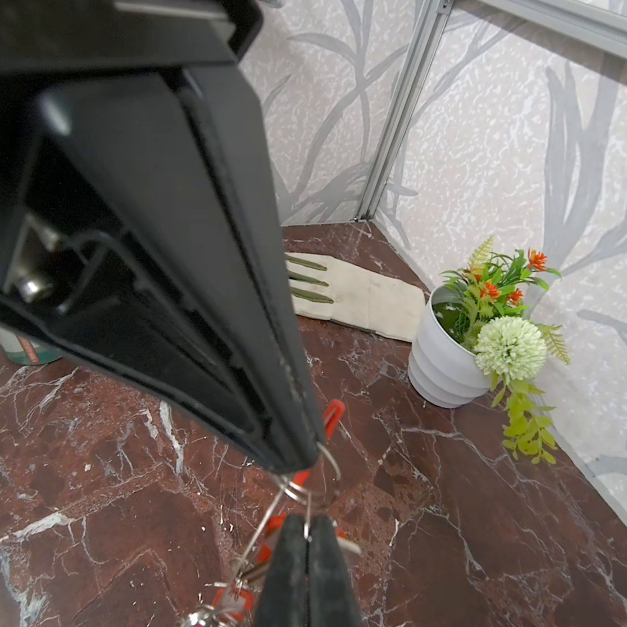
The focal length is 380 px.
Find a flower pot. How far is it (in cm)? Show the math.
Position in the image: (448, 378)
Edges: (422, 316), (461, 405)
Span in pixels = √((461 − 422)² + (405 − 316)²) = 97 px
True span ≈ 12.0 cm
Depth = focal length × true span ÷ span in pixels = 380 × 12.0 ÷ 97 = 47.0 cm
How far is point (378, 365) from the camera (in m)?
0.54
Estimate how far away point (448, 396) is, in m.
0.49
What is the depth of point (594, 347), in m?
0.50
